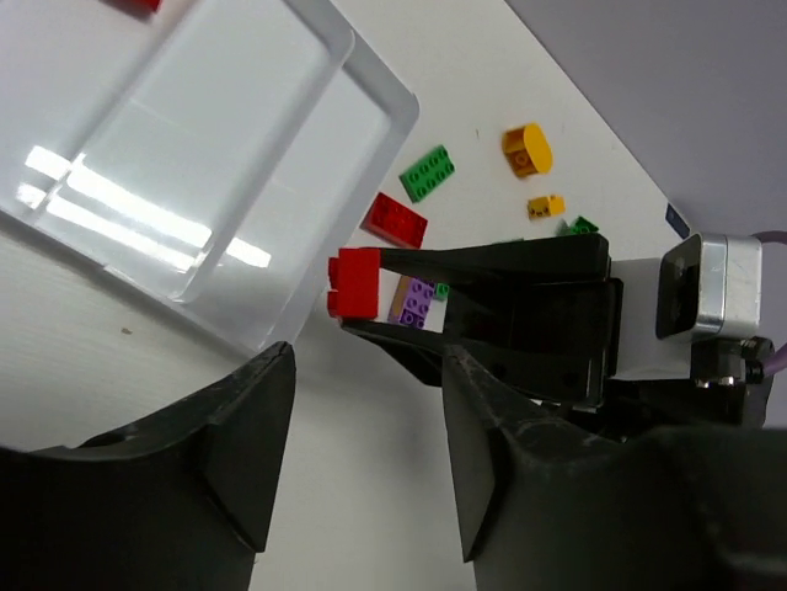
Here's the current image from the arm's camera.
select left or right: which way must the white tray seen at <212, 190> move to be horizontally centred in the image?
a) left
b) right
b
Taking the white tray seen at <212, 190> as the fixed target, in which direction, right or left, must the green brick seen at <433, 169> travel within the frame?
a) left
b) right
a
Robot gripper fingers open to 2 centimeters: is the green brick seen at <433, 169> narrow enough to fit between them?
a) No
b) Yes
a
